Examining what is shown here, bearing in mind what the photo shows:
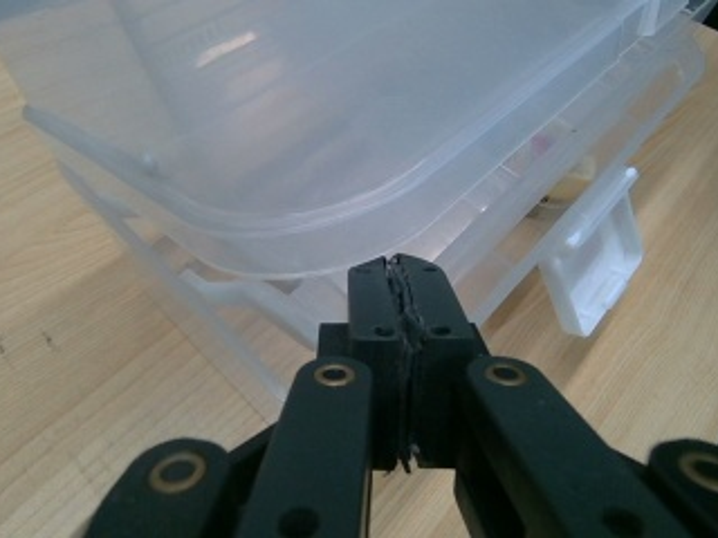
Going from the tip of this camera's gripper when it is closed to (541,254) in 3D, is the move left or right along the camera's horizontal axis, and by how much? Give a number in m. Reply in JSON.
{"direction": "right", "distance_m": 0.072}

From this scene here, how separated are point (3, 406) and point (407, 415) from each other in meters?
0.245

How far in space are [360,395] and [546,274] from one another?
0.556 ft

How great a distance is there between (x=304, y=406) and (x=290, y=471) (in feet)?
0.041

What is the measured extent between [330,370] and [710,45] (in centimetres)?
58.0

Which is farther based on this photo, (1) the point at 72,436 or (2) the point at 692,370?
(2) the point at 692,370

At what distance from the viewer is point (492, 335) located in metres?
0.288

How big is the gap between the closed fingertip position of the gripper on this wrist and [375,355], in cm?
3.3

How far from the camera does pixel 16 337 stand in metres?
0.256

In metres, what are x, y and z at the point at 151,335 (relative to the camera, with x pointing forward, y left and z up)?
(0.266, 0.115, -0.037)

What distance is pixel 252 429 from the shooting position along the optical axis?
0.801 feet

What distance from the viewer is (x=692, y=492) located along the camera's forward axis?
5.4 cm

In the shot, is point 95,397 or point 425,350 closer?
point 425,350

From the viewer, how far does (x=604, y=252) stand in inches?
9.58

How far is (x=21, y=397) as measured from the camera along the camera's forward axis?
0.786 ft

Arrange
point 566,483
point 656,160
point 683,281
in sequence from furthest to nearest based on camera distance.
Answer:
1. point 656,160
2. point 683,281
3. point 566,483

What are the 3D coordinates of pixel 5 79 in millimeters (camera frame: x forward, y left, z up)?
(363, 273, 146)

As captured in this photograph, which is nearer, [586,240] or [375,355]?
[375,355]

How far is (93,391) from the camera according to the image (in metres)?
0.246

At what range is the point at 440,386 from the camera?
0.081 metres

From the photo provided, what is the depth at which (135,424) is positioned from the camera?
0.785 ft

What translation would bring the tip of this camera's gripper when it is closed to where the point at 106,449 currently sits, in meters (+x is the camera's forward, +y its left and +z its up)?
(0.118, 0.129, -0.081)

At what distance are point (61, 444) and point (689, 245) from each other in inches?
15.81

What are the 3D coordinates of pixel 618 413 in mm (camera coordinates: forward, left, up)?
(269, -141, -79)

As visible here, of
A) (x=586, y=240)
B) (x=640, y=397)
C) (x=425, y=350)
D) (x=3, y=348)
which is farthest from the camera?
(x=640, y=397)

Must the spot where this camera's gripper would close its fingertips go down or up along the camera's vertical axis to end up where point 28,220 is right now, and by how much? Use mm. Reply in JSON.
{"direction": "up", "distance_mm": 38}

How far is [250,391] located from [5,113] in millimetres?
283
